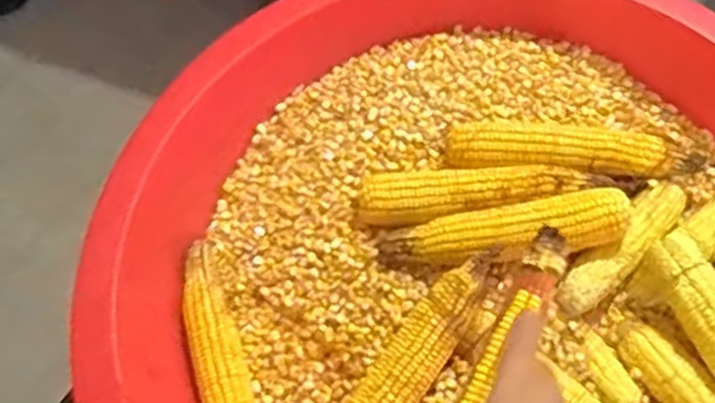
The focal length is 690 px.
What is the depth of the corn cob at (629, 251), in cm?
66.3
